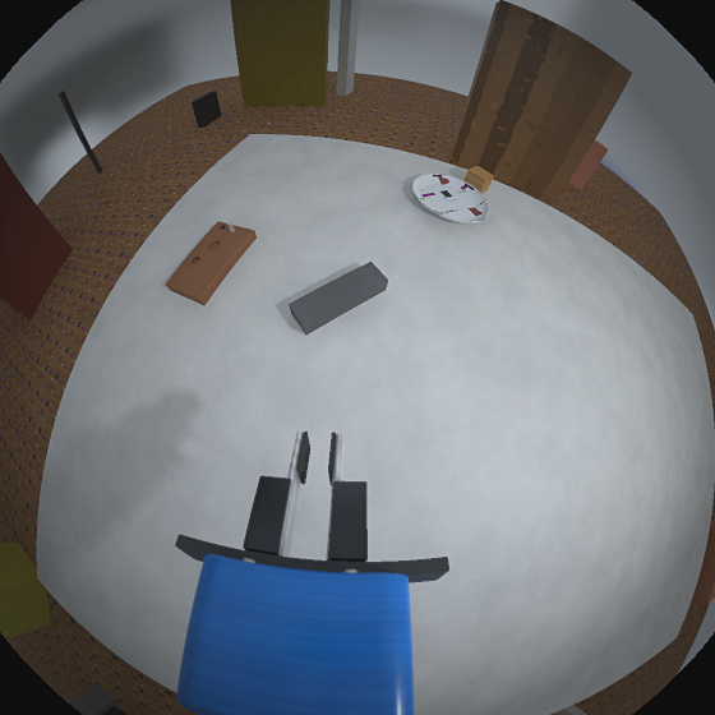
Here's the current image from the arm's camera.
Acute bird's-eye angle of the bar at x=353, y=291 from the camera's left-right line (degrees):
35°
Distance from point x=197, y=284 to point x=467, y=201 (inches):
17.2in
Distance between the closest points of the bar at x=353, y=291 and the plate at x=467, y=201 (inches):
5.9in
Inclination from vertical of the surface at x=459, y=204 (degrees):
90°
